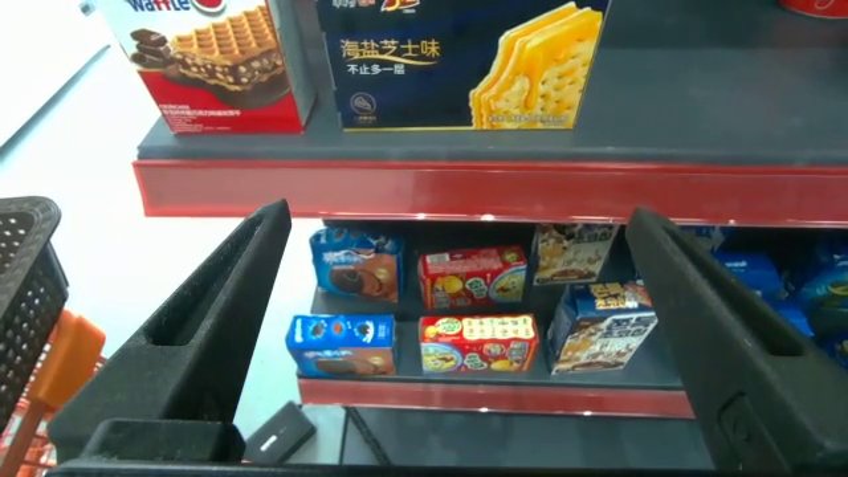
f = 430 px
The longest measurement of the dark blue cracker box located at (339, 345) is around 12 cm.
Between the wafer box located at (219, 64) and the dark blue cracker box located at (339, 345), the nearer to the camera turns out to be the wafer box.
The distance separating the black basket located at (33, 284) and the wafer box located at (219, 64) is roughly 22 cm.
